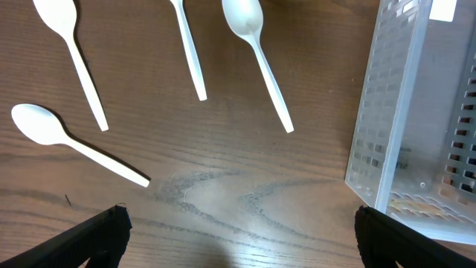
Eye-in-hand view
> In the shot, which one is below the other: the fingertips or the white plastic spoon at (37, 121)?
The fingertips.
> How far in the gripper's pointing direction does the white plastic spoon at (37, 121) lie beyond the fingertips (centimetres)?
17.1 centimetres.
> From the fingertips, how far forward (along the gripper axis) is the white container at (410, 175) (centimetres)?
15.5 centimetres.
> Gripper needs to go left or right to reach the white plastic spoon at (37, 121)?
Left.
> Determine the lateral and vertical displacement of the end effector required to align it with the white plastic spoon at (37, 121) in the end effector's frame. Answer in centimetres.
Left by 22.2 centimetres; down by 3.1 centimetres.
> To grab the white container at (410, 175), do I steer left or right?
Right.
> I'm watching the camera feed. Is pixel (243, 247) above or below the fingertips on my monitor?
Below.
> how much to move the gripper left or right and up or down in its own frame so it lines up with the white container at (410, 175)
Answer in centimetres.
Right by 19.6 centimetres; down by 8.9 centimetres.
